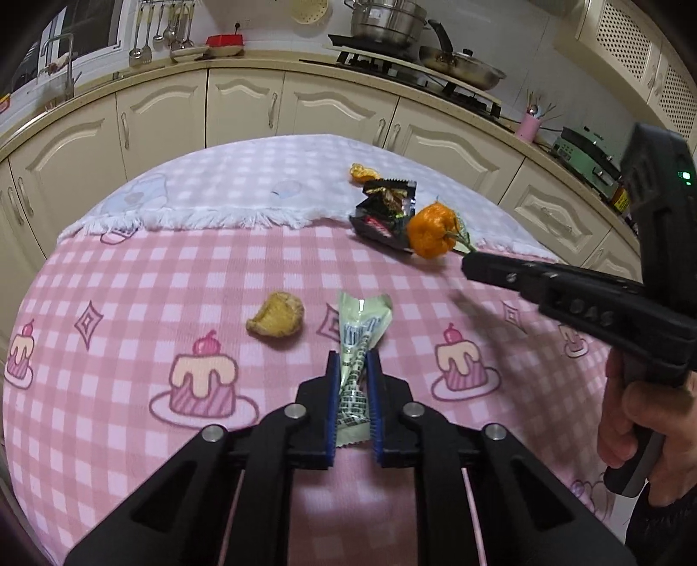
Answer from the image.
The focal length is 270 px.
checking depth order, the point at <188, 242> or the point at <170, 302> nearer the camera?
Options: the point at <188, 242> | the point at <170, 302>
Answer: the point at <170, 302>
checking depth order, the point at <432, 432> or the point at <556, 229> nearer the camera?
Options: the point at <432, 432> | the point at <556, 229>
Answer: the point at <432, 432>
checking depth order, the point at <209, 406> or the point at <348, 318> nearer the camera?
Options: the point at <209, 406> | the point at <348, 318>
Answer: the point at <209, 406>
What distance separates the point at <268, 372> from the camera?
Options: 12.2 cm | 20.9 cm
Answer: 12.2 cm
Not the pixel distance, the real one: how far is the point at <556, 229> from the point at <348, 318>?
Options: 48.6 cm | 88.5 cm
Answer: 88.5 cm
